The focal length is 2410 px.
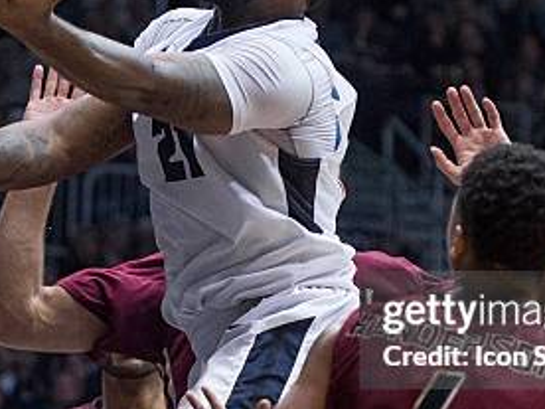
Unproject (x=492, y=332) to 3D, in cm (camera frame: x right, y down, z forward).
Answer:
(38, 22, 413)

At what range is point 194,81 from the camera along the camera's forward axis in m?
4.95

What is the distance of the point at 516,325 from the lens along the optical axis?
4122mm

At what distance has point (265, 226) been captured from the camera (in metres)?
5.29

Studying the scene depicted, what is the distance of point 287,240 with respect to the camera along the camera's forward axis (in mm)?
5321

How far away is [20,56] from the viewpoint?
13.3 meters

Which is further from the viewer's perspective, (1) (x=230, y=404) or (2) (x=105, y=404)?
(2) (x=105, y=404)

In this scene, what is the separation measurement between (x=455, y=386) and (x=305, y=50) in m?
1.39

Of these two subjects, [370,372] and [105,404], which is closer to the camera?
[370,372]

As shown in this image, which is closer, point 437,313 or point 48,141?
point 437,313

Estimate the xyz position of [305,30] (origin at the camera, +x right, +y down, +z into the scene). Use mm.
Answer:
(73, -388, 5390)

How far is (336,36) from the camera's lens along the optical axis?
47.3 feet

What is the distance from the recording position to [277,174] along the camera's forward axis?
5309 mm

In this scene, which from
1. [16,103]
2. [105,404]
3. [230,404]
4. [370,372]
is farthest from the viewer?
[16,103]

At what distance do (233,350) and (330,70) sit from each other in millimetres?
655

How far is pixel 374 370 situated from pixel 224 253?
1271 millimetres

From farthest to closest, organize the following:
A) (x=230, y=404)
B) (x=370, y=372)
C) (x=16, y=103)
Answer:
1. (x=16, y=103)
2. (x=230, y=404)
3. (x=370, y=372)

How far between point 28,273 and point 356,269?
901 millimetres

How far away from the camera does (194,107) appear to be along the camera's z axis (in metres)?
4.96

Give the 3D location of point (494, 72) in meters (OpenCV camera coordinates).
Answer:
(1.34, -0.80, 14.55)

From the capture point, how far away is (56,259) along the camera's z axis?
1276cm

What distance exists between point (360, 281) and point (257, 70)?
0.70 metres

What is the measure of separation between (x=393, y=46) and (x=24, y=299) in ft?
28.7
